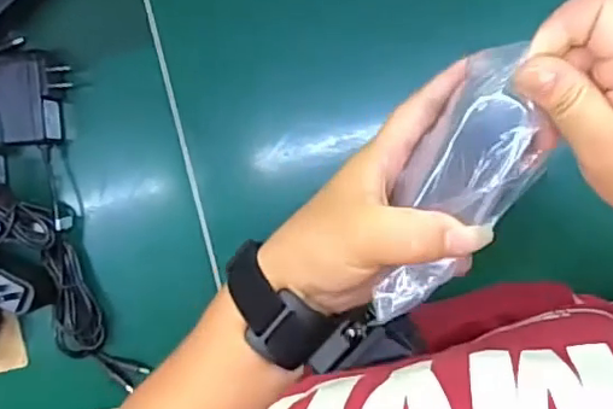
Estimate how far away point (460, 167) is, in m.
0.278
